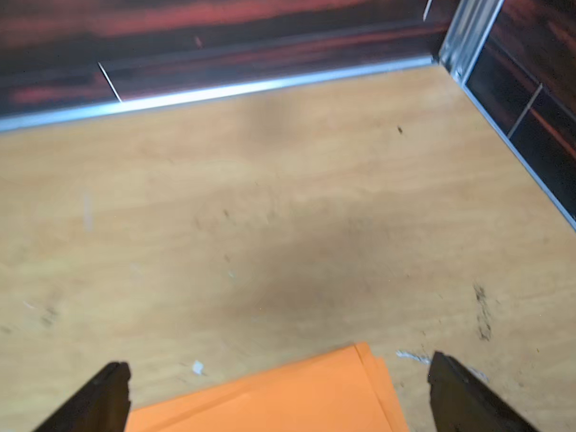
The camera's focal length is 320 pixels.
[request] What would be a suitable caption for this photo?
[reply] A gripper's view of a flat orange item on a scuffed wooden surface bordered by metal trim.
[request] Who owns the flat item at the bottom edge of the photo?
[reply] The photo can't show who owns it.
[request] what depth is pixel 192,369 at
Give it in meters. Use a full sentence.
[reply] The z-distance from the camera to pixel 192,369 is 0.250 m.
[request] distance camera pixel 343,70
Give it in meters. Use a full sentence.
[reply] The camera's distance to pixel 343,70 comes out to 0.470 m.
[request] Is the point at 269,426 or pixel 297,118 the nearer one? Use a full sentence.
[reply] Comparing how far the point at 269,426 and pixel 297,118 are from the camera, the nearer is the point at 269,426.
[request] Tell me the distance from the camera to pixel 235,352. Give it in meters. Use a full sentence.
[reply] From the viewpoint of this photo, pixel 235,352 is 0.257 m away.
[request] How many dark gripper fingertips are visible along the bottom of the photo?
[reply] There are two dark gripper fingertips visible.
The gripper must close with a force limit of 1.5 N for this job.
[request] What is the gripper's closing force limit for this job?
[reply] The closing force limit is 1.5 N.
